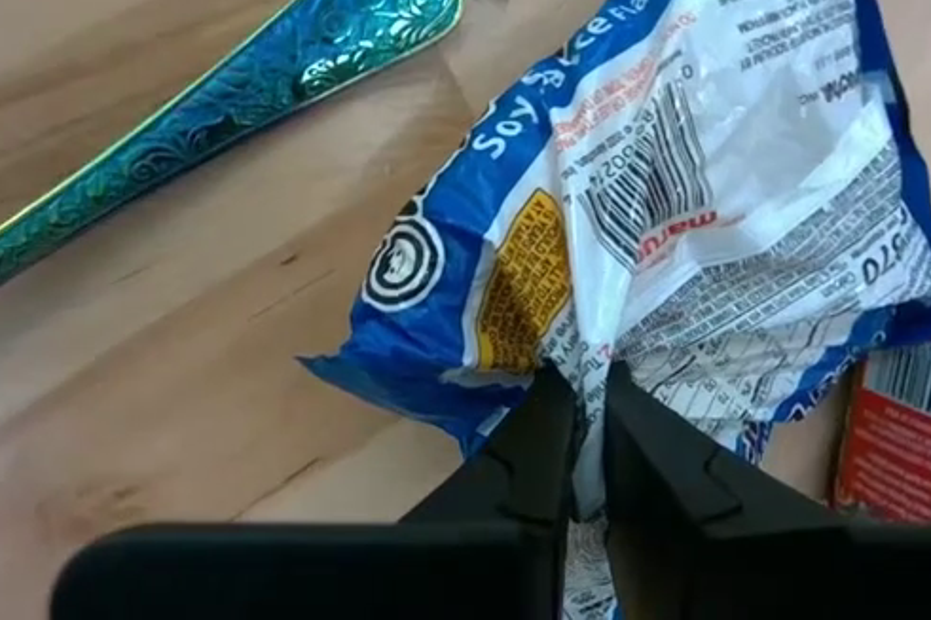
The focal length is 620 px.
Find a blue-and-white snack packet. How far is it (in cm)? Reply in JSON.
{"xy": [674, 203], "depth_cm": 10.0}
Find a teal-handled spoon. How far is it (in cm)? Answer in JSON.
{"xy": [198, 127], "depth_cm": 10.0}
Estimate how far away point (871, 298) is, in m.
0.115
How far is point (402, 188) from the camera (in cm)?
11.8
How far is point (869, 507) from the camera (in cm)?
17.2
